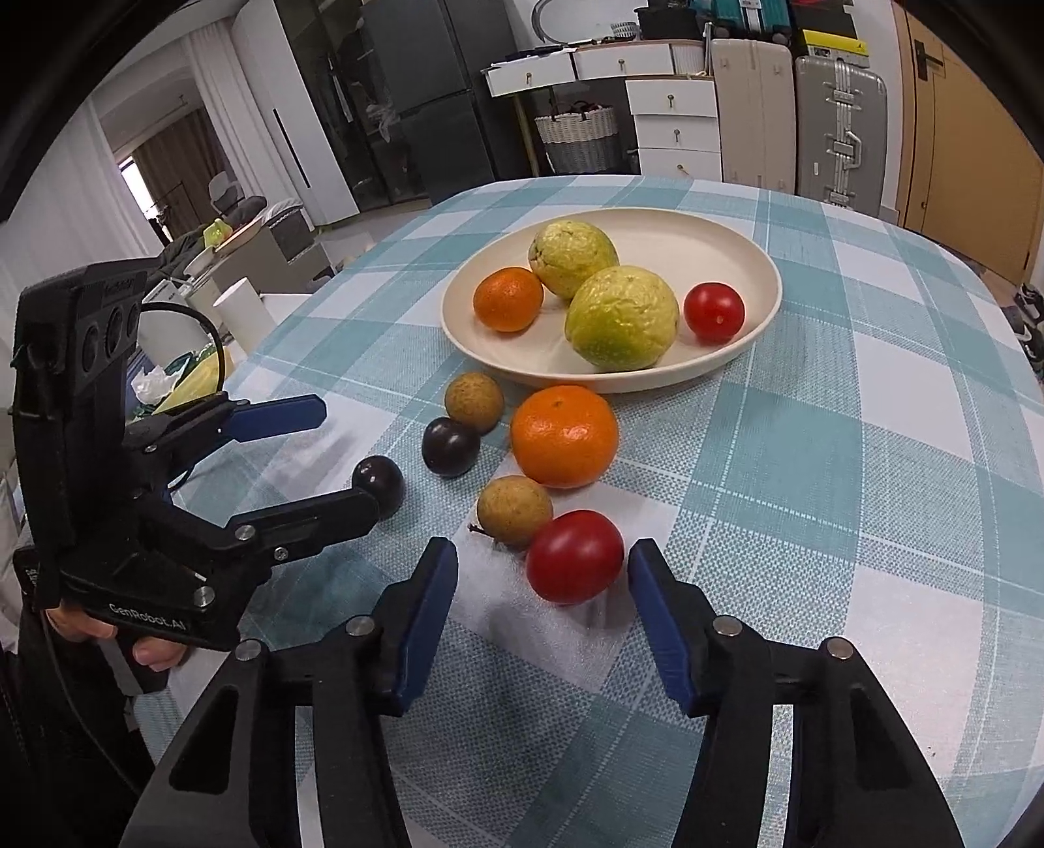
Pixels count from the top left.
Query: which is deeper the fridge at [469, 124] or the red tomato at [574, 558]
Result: the fridge
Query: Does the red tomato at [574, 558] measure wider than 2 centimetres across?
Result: yes
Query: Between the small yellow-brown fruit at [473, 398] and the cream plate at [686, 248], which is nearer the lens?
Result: the small yellow-brown fruit
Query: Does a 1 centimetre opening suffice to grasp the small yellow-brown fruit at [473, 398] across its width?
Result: no
